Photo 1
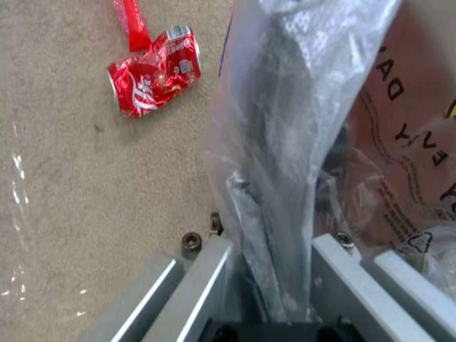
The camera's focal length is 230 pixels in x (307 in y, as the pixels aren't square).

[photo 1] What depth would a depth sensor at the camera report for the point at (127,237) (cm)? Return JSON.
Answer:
{"estimate_cm": 33.7}
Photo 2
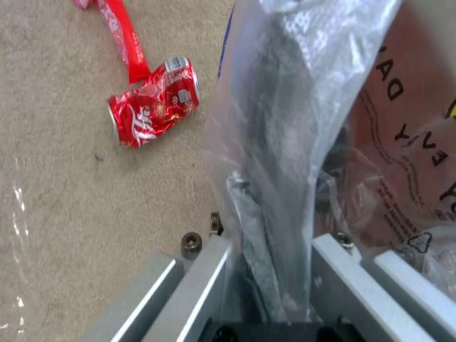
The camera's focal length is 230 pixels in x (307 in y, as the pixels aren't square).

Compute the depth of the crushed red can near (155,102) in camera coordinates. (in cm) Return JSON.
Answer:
{"estimate_cm": 33.6}
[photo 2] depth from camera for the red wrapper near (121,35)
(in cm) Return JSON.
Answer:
{"estimate_cm": 33.5}
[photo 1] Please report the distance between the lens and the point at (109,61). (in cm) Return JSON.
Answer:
{"estimate_cm": 33.3}
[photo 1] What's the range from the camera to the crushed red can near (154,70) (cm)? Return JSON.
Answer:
{"estimate_cm": 32.8}
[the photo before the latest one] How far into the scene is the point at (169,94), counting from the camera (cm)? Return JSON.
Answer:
{"estimate_cm": 34.9}
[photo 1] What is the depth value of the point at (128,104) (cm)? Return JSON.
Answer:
{"estimate_cm": 31.5}
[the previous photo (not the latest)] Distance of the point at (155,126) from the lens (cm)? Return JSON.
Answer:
{"estimate_cm": 35.4}
